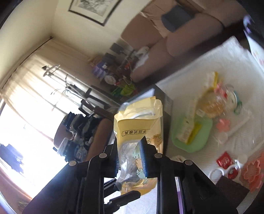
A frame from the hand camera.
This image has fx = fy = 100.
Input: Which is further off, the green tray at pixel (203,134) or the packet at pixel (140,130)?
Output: green tray
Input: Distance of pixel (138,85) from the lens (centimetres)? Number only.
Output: 136.0
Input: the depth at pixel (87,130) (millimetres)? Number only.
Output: 1130
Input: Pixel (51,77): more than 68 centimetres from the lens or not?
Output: yes
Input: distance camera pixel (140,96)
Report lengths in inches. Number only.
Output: 18.3
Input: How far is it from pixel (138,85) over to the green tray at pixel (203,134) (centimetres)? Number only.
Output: 119.6
